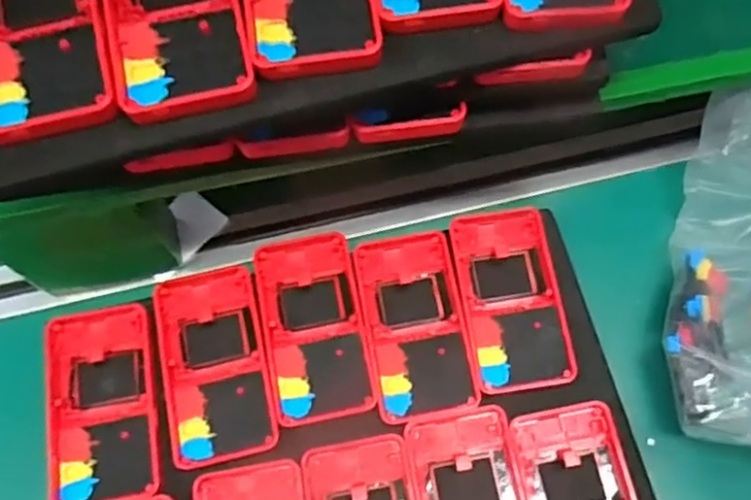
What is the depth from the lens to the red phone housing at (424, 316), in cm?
43.0
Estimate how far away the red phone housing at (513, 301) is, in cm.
43.6
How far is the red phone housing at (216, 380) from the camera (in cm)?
41.8
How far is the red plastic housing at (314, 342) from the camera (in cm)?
42.7
